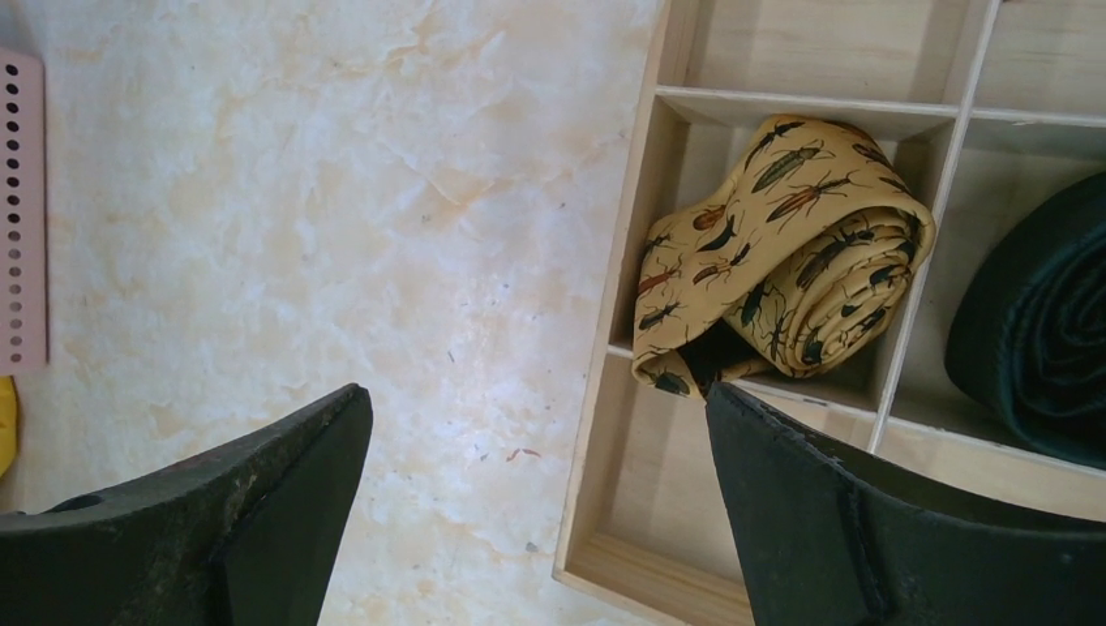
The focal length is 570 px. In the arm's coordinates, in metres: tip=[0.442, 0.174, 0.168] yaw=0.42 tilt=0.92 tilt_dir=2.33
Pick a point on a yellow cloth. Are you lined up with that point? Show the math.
Yellow cloth: pixel (781, 264)
Going straight down, the gripper lands at: (633, 361)
Gap right in the picture ≈ 0.058 m
Gap up in the picture ≈ 0.039 m
Picture right, in the arm's axes = (cos(yaw), sin(yaw)) = (cos(0.42), sin(0.42)) = (0.913, 0.408)
Picture up, in the arm's axes = (-sin(yaw), cos(yaw)) = (-0.408, 0.913)
Move = gap right × picture right + gap up × picture up = 0.058 × (0.913, 0.408) + 0.039 × (-0.408, 0.913) = (0.037, 0.059) m
New position = tip + move = (0.442, 0.174) + (0.037, 0.059) = (0.479, 0.233) m
Distance to move = √(0.037² + 0.059²) = 0.070 m
Lined up (within 0.02 m)? 0.070 ≥ 0.02, so no
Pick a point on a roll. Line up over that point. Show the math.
Roll: pixel (1027, 333)
Going straight down, the gripper lands at: (633, 361)
Gap right in the picture ≈ 0.133 m
Gap up in the picture ≈ 0.016 m
Picture right, in the arm's axes = (cos(yaw), sin(yaw)) = (cos(0.42), sin(0.42)) = (0.913, 0.408)
Picture up, in the arm's axes = (-sin(yaw), cos(yaw)) = (-0.408, 0.913)
Move = gap right × picture right + gap up × picture up = 0.133 × (0.913, 0.408) + 0.016 × (-0.408, 0.913) = (0.115, 0.069) m
New position = tip + move = (0.442, 0.174) + (0.115, 0.069) = (0.557, 0.243) m
Distance to move = √(0.115² + 0.069²) = 0.134 m
Lined up already (within 0.02 m)? 0.134 ≥ 0.02, so no
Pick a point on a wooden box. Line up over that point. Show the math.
Wooden box: pixel (965, 77)
Going straight down, the gripper lands at: (633, 361)
Gap right in the picture ≈ 0.116 m
Gap up in the picture ≈ 0.104 m
Picture right, in the arm's axes = (cos(yaw), sin(yaw)) = (cos(0.42), sin(0.42)) = (0.913, 0.408)
Picture up, in the arm's axes = (-sin(yaw), cos(yaw)) = (-0.408, 0.913)
Move = gap right × picture right + gap up × picture up = 0.116 × (0.913, 0.408) + 0.104 × (-0.408, 0.913) = (0.063, 0.142) m
New position = tip + move = (0.442, 0.174) + (0.063, 0.142) = (0.505, 0.316) m
Distance to move = √(0.063² + 0.142²) = 0.155 m
Lined up already (within 0.02 m)? 0.155 ≥ 0.02, so no
